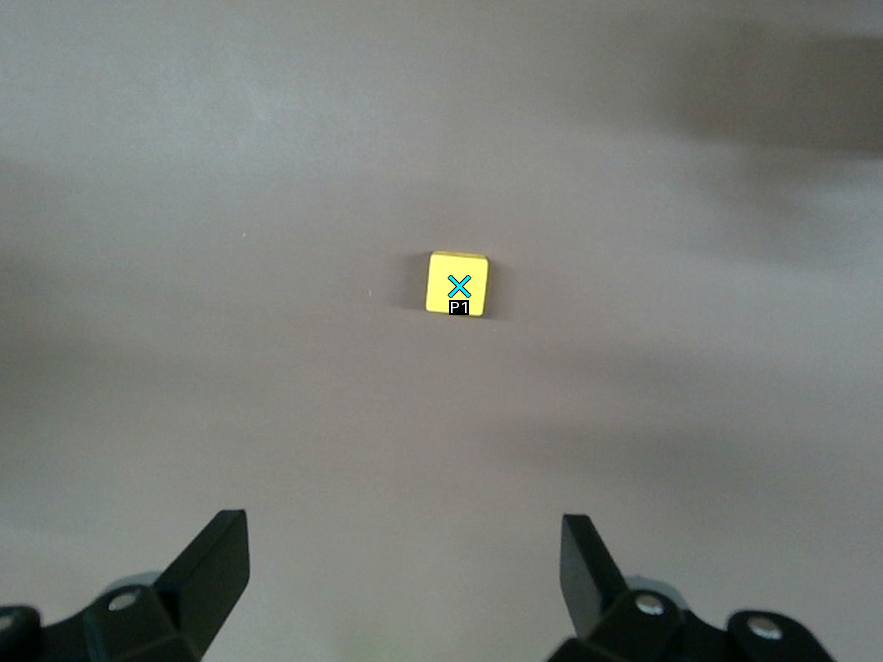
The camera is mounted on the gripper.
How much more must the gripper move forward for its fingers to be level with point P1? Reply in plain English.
30.6 cm from the fingertips.
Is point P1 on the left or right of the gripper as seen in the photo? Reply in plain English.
Easy: right.
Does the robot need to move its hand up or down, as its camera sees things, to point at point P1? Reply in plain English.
It's up.
